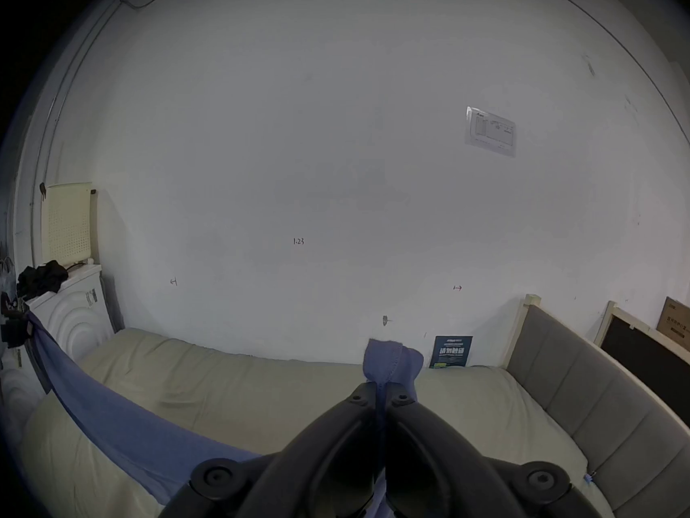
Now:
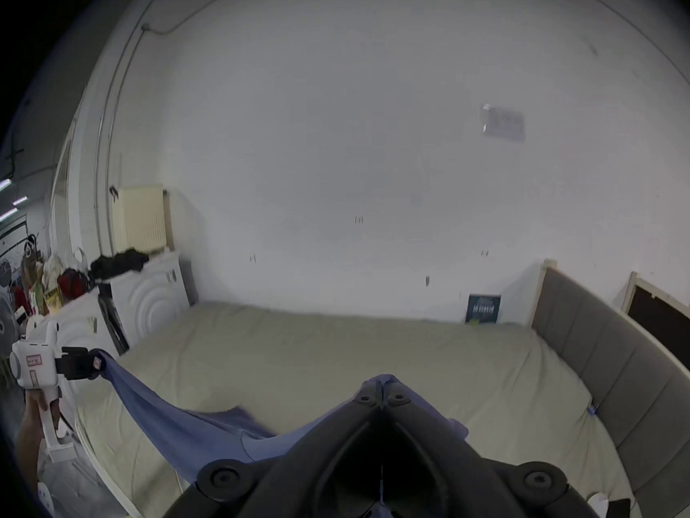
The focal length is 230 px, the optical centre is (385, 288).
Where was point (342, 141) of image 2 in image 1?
[285, 135]
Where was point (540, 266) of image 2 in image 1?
[519, 302]
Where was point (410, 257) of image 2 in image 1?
[364, 292]
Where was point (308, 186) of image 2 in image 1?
[238, 193]
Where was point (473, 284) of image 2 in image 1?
[441, 323]
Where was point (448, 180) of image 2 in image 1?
[418, 195]
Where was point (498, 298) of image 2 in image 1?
[469, 339]
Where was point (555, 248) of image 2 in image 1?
[536, 281]
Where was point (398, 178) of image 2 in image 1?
[353, 188]
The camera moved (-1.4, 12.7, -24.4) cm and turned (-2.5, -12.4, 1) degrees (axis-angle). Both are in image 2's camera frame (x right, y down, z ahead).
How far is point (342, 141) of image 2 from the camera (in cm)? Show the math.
Same point in image 1: (285, 135)
Lens distortion: too large to triangulate
Depth ≈ 94.7 cm
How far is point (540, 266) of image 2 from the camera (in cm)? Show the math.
Same point in image 1: (519, 302)
Lens distortion: too large to triangulate
Depth ≈ 103.7 cm
